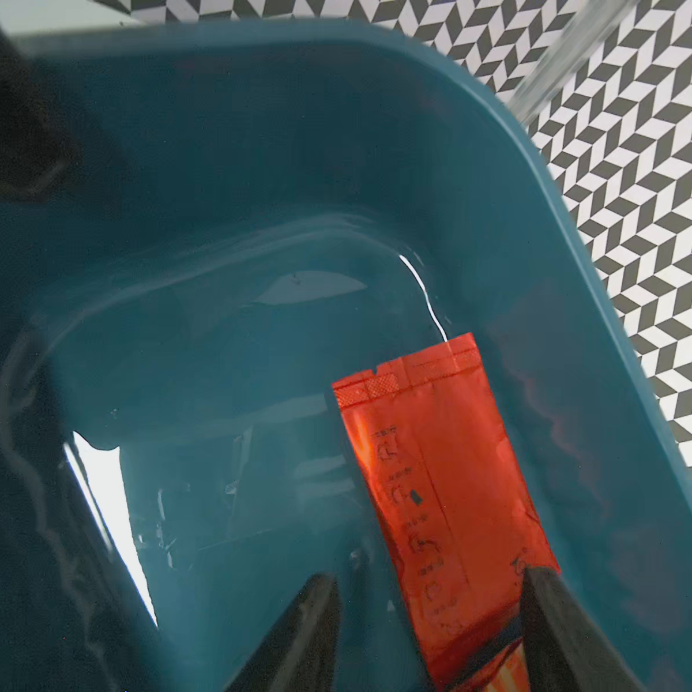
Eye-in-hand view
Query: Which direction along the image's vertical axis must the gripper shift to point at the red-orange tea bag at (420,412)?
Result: Up.
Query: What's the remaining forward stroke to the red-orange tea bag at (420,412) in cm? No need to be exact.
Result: 5 cm.
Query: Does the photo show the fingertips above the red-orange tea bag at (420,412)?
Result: No.
